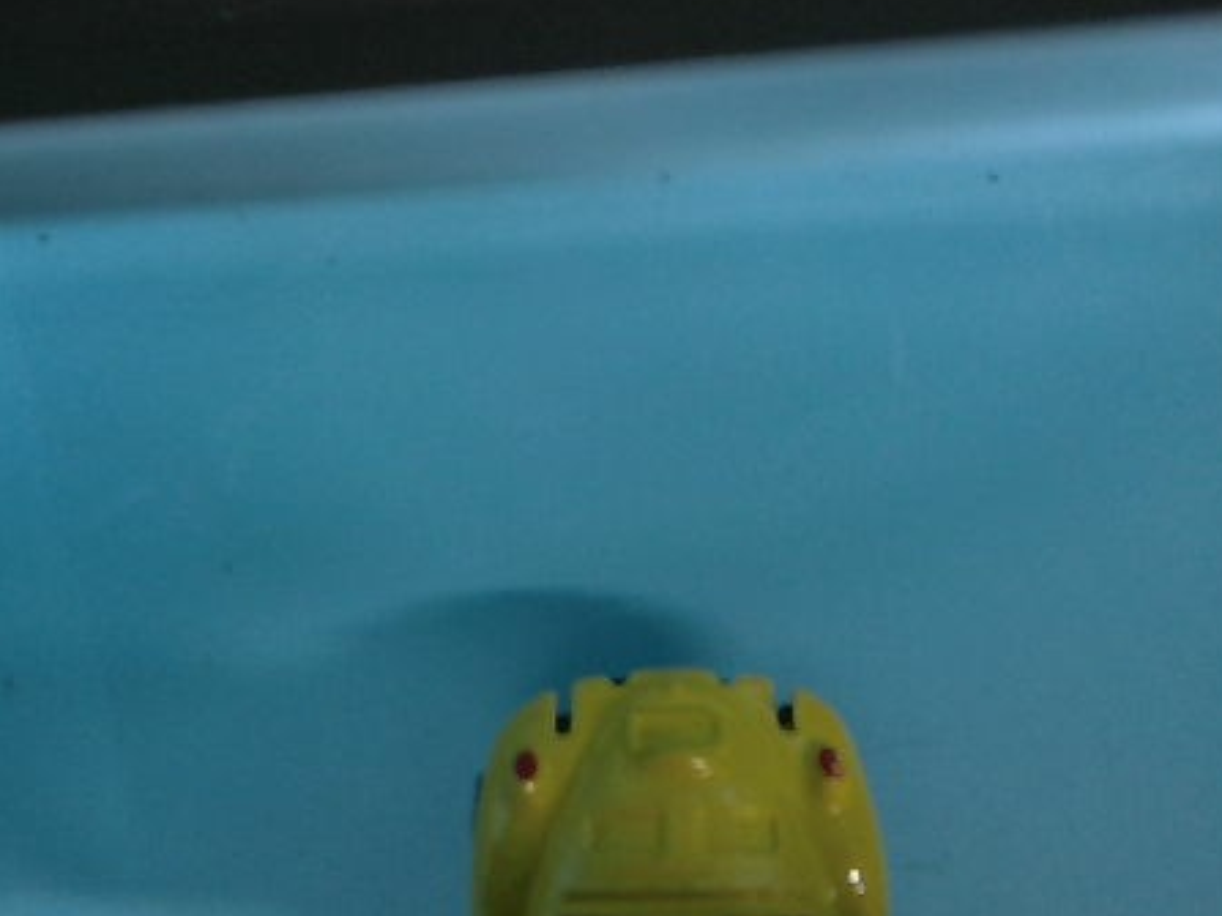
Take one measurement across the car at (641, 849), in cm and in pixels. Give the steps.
Actual span ≈ 4.4 cm
Endpoints: (477, 849), (881, 849)
Apparent span = 881 − 477 = 404 px
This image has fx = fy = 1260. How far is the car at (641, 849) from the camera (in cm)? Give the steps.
Distance from the camera = focal length × actual span / apparent span = 1260 × 4.4 / 404 = 13.7 cm
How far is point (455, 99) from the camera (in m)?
0.154
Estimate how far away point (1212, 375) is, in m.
0.151
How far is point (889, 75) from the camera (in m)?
0.147
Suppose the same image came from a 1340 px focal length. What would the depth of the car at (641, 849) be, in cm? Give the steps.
Distance from the camera = focal length × actual span / apparent span = 1340 × 4.4 / 404 = 14.6 cm
